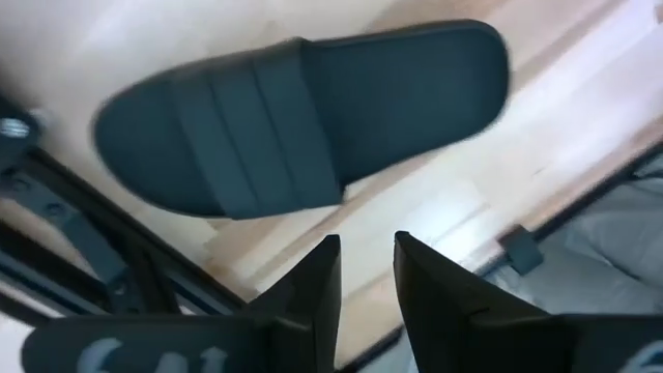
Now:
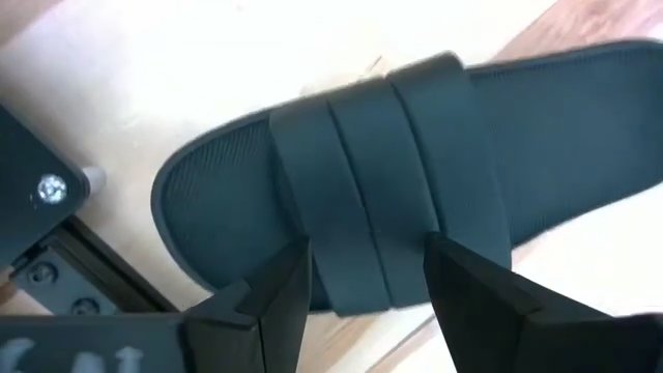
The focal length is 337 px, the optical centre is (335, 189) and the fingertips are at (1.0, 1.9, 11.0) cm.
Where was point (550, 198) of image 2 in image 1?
[397, 140]
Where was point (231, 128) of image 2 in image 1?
[145, 88]
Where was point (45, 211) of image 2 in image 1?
[11, 145]
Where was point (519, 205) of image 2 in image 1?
[366, 148]
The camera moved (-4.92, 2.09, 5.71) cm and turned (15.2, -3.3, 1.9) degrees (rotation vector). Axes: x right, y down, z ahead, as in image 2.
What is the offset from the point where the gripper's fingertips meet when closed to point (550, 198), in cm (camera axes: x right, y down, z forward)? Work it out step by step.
Match in image 1: (397, 140)
Lens distortion: small
Without the rotation = (397, 140) rotated by (-15.2, 3.3, -1.9) degrees = (417, 228)
Shift in x = 417 - 550 = -133 px
Pixels from centre = 417 - 335 = 82 px
Depth = (focal length × move right - pixels from centre × move ahead) / shift = (337 × (-4.92) - 82 × 5.71) / (-133) = (-1658.04 - 468.22) / (-133) = -2126.26 / (-133) = 16.0 cm
Right of the camera ≈ 10.4 cm
Down from the camera ≈ 0.4 cm
Offset = (right, down, depth) - fingertips = (10.4, 0.4, 16.0) - (1.0, 1.9, 11.0) = (9.4, -1.5, 5.0) cm
Would the fingertips close on that exact spot? no
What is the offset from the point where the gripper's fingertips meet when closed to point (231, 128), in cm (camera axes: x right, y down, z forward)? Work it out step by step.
Match in image 1: (145, 88)
Lens distortion: small
Without the rotation = (145, 88) rotated by (-15.2, 3.3, -1.9) degrees = (175, 187)
Shift in y = 187 - 128 = 59 px
Pixels from centre = 187 - 189 = -2 px
Depth = (focal length × move down - pixels from centre × move ahead) / shift = (337 × 2.09 - (-2) × 5.71) / 59 = (704.33 - (-11.42)) / 59 = 715.75 / 59 = 12.1 cm
Right of the camera = (x - centre x) × depth / focal length = (231 - 335) × 12.1 / 337 = -3.7 cm
Down from the camera = (y - centre y) × depth / focal length = (128 - 189) × 12.1 / 337 = -2.2 cm
Offset = (right, down, depth) - fingertips = (-3.7, -2.2, 12.1) - (1.0, 1.9, 11.0) = (-4.7, -4.1, 1.1) cm
Would the fingertips close on that exact spot? no
